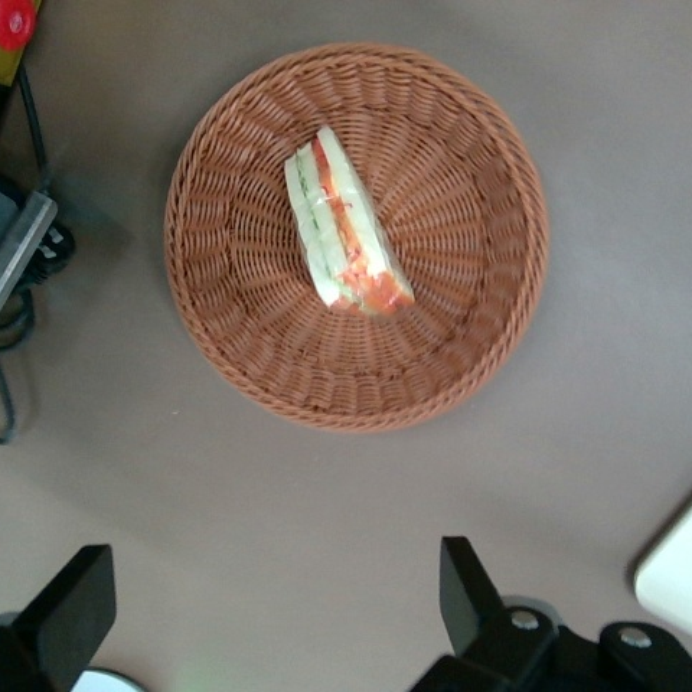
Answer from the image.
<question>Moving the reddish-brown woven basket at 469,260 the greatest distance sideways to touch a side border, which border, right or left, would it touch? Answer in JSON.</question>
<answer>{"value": "left"}</answer>
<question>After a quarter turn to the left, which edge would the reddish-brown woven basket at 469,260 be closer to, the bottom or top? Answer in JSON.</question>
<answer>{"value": "top"}</answer>
